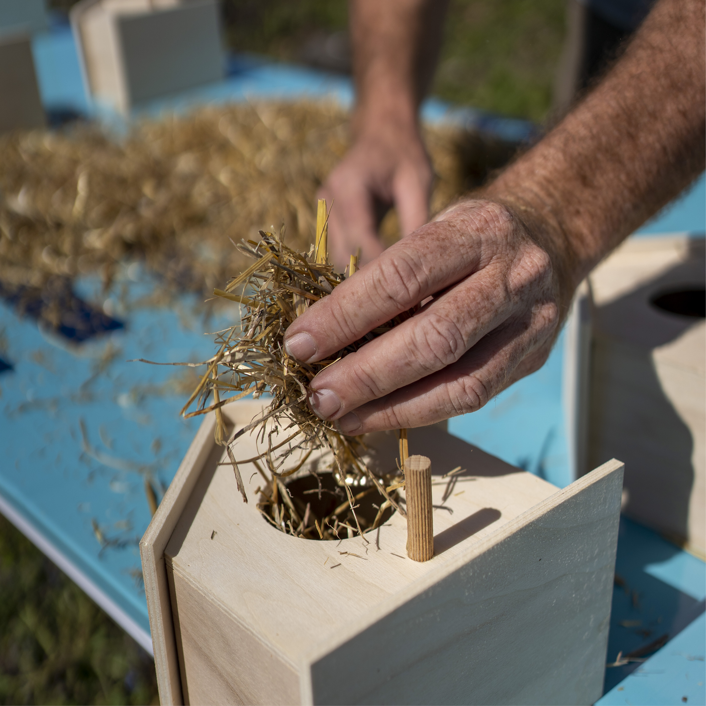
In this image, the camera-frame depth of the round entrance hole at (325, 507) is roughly 58 cm.
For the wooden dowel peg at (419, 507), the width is 1 cm.
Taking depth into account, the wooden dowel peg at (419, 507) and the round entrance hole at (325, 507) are 11 cm apart.
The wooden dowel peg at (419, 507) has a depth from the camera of 47 cm.
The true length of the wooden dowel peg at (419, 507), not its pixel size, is 4 cm.
